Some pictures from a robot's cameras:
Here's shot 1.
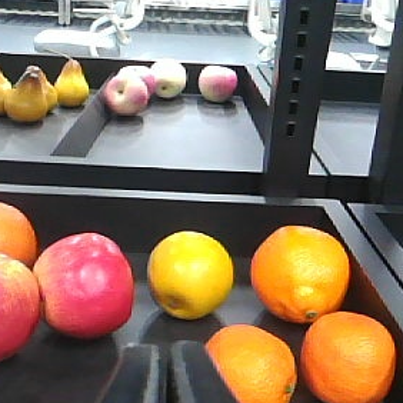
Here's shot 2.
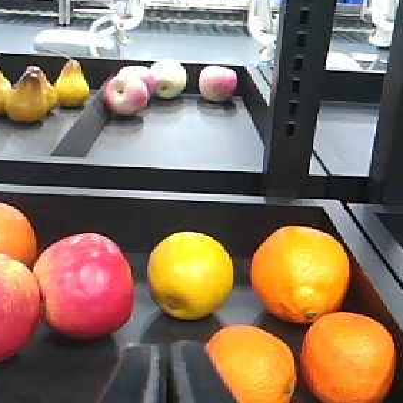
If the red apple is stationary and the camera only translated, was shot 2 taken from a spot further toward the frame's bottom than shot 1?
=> yes
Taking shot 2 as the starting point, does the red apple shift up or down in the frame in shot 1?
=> down
